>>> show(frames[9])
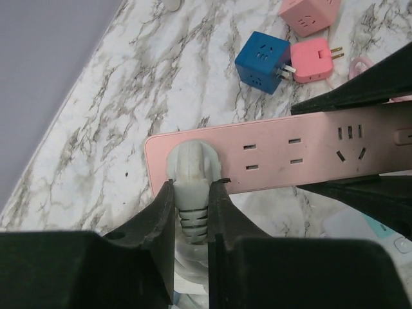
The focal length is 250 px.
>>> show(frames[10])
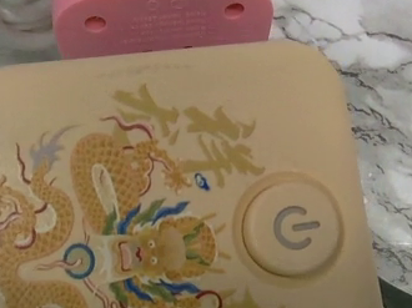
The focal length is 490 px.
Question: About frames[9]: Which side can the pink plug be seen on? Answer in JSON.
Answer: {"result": "right"}

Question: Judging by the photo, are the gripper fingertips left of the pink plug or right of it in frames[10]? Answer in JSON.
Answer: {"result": "right"}

